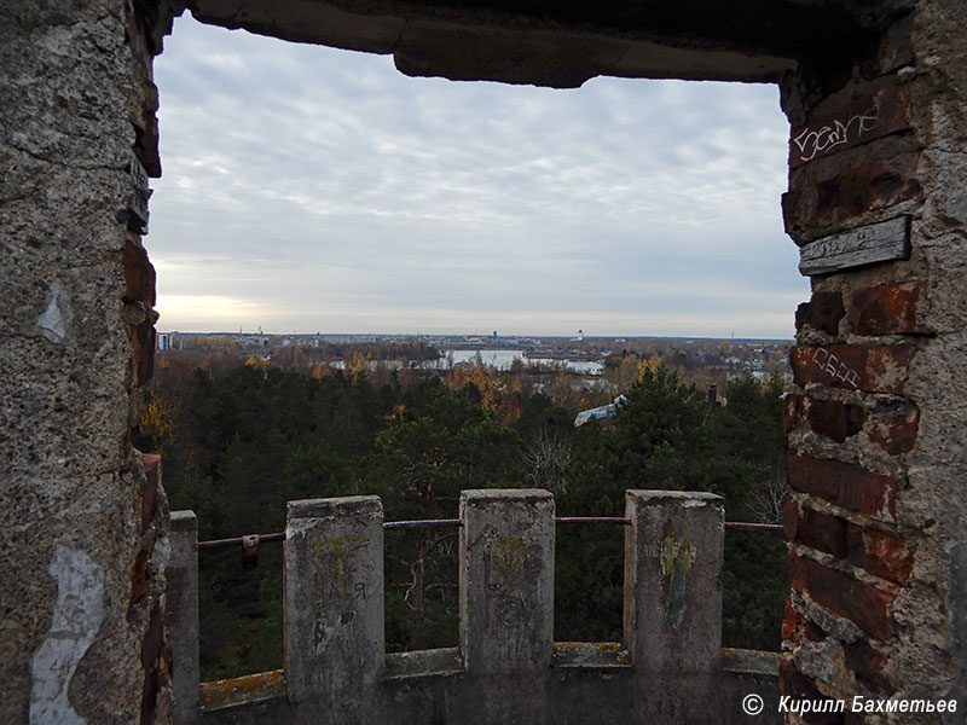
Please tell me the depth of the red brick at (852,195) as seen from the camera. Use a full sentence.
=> The distance from the camera to the red brick at (852,195) is 4.6 feet.
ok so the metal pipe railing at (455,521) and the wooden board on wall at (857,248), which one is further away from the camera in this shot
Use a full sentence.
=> Out of the metal pipe railing at (455,521) and the wooden board on wall at (857,248), the one further from the camera is the metal pipe railing.
